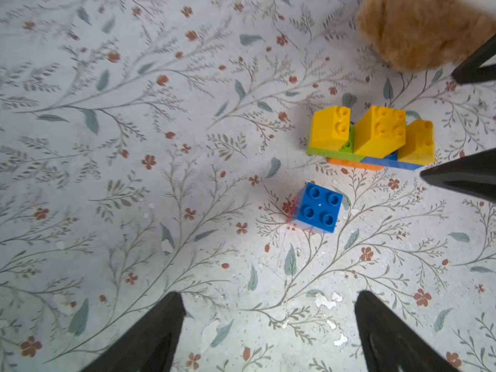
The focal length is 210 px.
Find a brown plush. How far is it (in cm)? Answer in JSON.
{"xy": [422, 34], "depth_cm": 21.5}
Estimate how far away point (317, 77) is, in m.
0.275
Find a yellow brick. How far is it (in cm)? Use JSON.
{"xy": [380, 127], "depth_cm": 17.8}
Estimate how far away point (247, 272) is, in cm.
22.7
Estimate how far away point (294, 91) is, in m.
0.270
